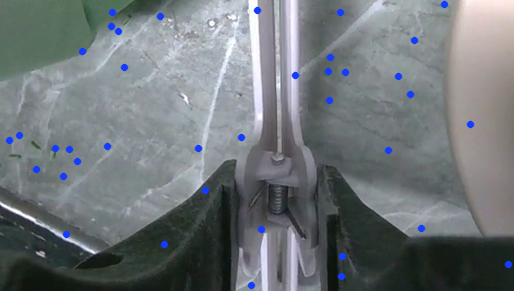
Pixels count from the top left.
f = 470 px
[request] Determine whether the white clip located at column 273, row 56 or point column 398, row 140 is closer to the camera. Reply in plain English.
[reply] For the white clip located at column 273, row 56 versus point column 398, row 140, closer to the camera is the white clip located at column 273, row 56.
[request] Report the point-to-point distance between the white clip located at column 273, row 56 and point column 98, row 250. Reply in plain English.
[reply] As the crow flies, the white clip located at column 273, row 56 to point column 98, row 250 is 151 millimeters.
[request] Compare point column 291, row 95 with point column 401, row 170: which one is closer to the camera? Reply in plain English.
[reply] Of point column 291, row 95 and point column 401, row 170, nearest the camera position is point column 291, row 95.
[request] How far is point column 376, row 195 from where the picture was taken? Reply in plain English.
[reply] As far as I can tell, point column 376, row 195 is 182 millimeters from the camera.
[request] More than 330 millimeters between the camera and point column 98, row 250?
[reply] no
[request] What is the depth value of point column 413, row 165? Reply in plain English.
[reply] Point column 413, row 165 has a depth from the camera of 172 millimeters.
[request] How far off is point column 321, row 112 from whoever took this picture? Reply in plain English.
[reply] Point column 321, row 112 lies at roughly 174 millimeters from the camera.
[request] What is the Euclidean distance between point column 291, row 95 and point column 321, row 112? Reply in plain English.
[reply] Measured point to point, point column 291, row 95 and point column 321, row 112 are 39 millimeters apart.
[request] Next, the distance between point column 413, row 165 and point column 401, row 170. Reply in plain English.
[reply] As the crow flies, point column 413, row 165 to point column 401, row 170 is 5 millimeters.
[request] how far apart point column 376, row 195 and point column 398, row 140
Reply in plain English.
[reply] distance from point column 376, row 195 to point column 398, row 140 is roughly 25 millimeters
